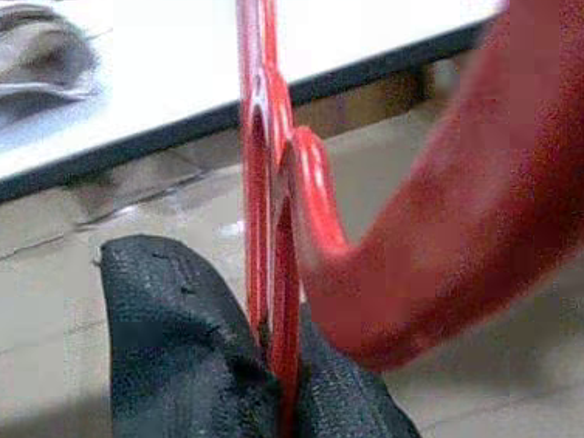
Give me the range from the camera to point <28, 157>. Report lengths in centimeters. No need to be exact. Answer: Approximately 45 cm.
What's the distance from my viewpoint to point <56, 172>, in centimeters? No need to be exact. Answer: Approximately 44 cm.
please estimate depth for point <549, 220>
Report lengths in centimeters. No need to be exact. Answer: Approximately 5 cm.
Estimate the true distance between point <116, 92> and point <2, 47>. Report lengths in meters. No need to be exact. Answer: Approximately 0.10 m.
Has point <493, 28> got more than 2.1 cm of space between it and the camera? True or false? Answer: True.
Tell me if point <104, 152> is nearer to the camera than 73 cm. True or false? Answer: True.
